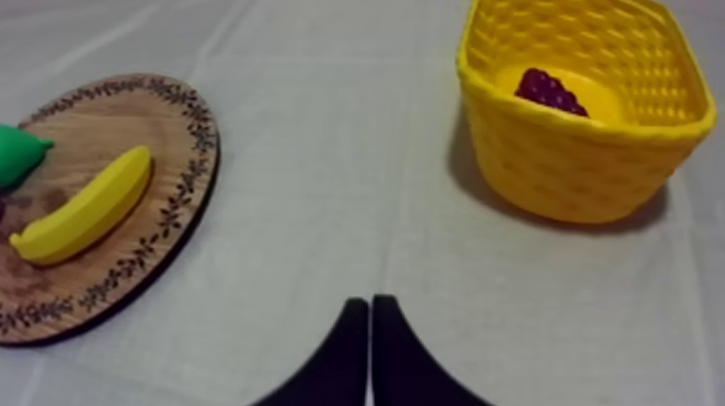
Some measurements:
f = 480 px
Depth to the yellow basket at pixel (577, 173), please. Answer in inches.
10.6 in
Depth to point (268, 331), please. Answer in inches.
11.2 in
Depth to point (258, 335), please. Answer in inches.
11.1 in
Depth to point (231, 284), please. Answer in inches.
12.1 in
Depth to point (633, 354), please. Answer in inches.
10.0 in
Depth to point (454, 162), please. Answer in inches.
14.4 in
